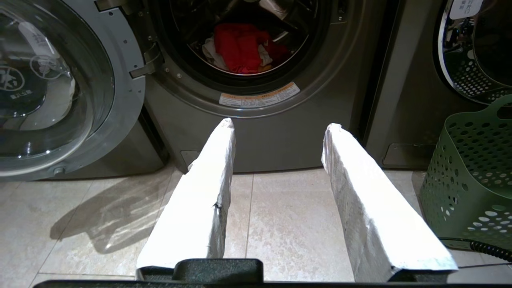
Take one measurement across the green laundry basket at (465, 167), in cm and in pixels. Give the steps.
Physical span ≈ 36.5 cm
Edge pixels: (465, 112), (465, 249)
Span in pixels = 249 - 112 = 137 px
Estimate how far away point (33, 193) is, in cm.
104.4
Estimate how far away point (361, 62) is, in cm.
66.7
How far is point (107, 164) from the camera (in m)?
0.994
